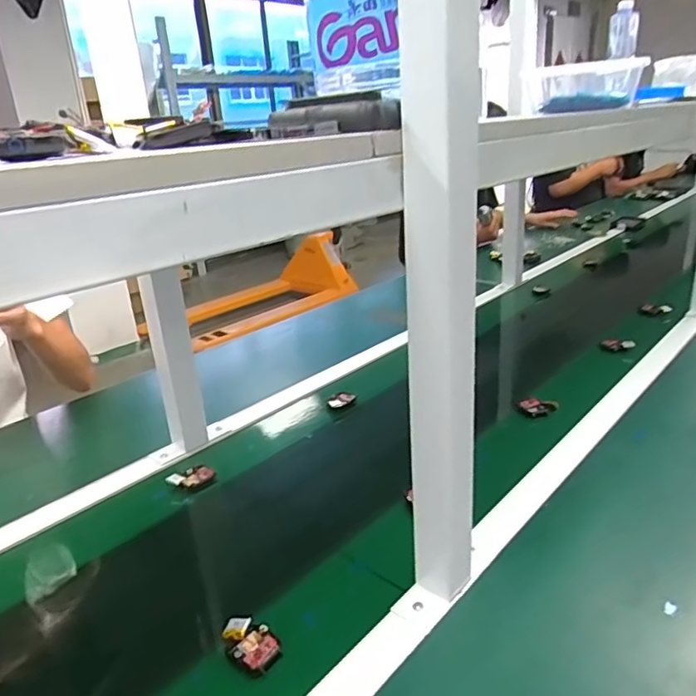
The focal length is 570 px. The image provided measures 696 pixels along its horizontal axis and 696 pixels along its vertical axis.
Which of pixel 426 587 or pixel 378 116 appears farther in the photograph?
pixel 426 587

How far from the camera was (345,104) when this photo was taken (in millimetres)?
401

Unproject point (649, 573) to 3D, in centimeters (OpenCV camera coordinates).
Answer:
(29.1, 21.7, 54.6)

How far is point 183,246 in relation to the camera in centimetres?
29.6

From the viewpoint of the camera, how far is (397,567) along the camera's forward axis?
565 millimetres

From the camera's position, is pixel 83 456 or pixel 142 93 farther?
pixel 83 456

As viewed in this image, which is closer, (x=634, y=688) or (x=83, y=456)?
(x=634, y=688)

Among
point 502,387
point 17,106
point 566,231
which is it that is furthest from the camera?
point 17,106

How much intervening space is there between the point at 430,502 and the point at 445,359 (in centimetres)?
13.9

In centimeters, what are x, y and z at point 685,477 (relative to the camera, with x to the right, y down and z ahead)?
(40.7, 15.7, 68.3)

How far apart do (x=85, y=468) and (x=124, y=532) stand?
6.70 inches

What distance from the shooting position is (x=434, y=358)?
1.470 ft

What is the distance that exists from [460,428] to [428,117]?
0.241 metres

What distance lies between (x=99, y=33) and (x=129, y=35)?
3.4cm

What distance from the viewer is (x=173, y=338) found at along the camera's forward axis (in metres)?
0.743

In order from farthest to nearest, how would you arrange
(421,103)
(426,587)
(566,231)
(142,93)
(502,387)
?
(566,231) → (502,387) → (142,93) → (426,587) → (421,103)

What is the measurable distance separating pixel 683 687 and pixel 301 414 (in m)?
0.551

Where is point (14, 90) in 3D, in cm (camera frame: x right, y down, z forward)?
(-125.6, -97.1, 213.3)

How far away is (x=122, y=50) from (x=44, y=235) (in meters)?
0.476

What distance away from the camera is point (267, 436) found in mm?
833

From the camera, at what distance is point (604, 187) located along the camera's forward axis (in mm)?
2468

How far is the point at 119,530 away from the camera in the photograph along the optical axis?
1.008 metres

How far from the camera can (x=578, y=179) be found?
7.179 feet
